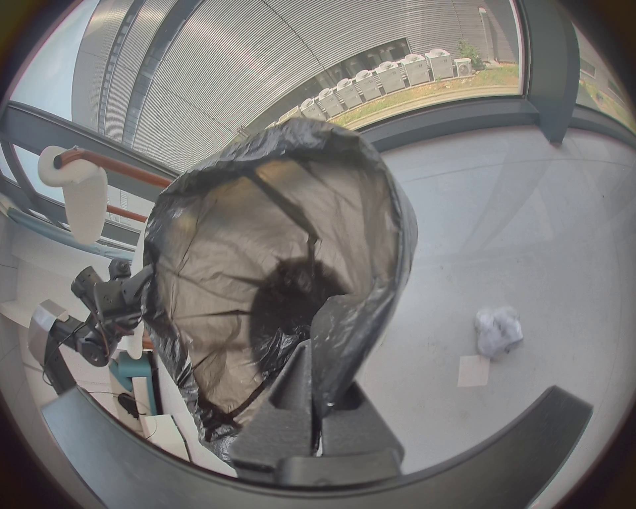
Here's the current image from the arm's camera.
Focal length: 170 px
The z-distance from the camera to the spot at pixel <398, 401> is 0.30 m.
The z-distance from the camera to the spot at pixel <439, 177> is 0.37 m.
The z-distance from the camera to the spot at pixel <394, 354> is 0.34 m.
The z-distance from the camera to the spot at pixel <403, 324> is 0.35 m.
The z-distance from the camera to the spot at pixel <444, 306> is 0.31 m.
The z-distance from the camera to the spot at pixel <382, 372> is 0.34 m.
